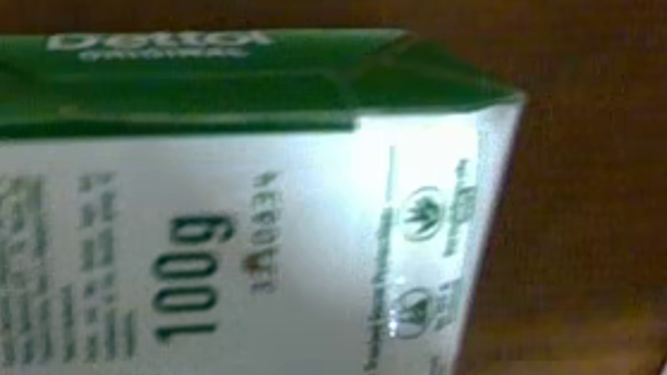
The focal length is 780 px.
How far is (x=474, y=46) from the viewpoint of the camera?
94 millimetres

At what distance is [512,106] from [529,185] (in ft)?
0.14

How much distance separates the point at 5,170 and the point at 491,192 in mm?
37

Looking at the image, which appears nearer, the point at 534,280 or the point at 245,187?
the point at 245,187

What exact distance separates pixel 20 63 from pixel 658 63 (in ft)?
0.25

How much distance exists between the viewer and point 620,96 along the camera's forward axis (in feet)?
0.34

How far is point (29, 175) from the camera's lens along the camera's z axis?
53 mm

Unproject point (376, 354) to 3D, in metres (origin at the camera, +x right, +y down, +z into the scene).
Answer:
(0.003, 0.014, 0.067)

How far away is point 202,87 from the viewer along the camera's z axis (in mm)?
59

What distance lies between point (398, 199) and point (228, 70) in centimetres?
1.7

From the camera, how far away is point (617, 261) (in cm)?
11.1

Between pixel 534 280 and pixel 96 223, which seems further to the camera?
pixel 534 280

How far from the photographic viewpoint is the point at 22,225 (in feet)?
0.18

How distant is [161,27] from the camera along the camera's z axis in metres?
0.08

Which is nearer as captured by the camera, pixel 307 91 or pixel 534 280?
pixel 307 91

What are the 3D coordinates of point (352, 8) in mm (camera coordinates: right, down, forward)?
(2, -20, 88)

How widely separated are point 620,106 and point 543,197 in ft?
0.05

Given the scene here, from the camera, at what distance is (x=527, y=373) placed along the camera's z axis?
11.3 centimetres

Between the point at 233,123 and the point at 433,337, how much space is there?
0.085 feet

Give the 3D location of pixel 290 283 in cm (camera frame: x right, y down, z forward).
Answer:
(-0.4, 0.8, 6.2)

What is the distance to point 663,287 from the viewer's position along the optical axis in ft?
0.38
